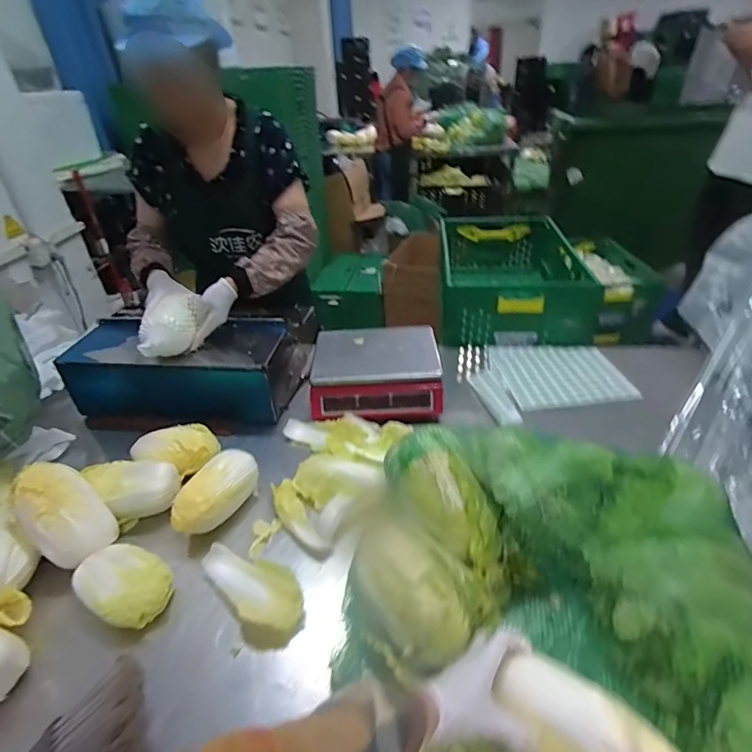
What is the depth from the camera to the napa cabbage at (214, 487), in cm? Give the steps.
Opposite edges: (176, 531), (252, 455)
True span across the line of sight ≈ 19.3 cm
Apparent span = √((252 - 176)² + (531 - 455)²) = 107 px
Focal length ≈ 450 px
Distance from the camera = focal length × true span / apparent span = 450 × 19.3 / 107 = 81.2 cm
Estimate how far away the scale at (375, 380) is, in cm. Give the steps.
Opposite edges: (309, 375), (442, 375)
True span across the line of sight ≈ 31.4 cm
Apparent span = 442 - 309 = 133 px
Distance from the camera = focal length × true span / apparent span = 450 × 31.4 / 133 = 106.2 cm
